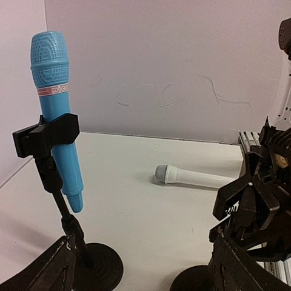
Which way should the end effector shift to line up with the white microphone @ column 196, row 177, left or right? My answer: right.
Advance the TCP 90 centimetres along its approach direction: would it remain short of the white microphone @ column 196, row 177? no
